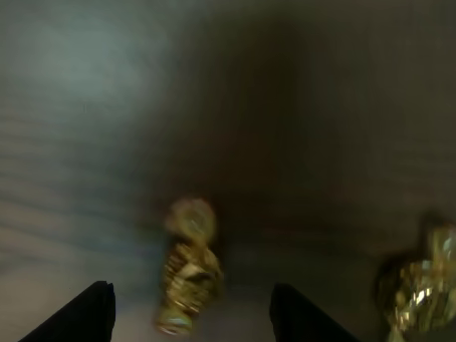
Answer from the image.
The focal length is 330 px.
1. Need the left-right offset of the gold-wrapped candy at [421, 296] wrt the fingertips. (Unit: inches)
right 3.0in
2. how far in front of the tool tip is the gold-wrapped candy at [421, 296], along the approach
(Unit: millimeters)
8mm
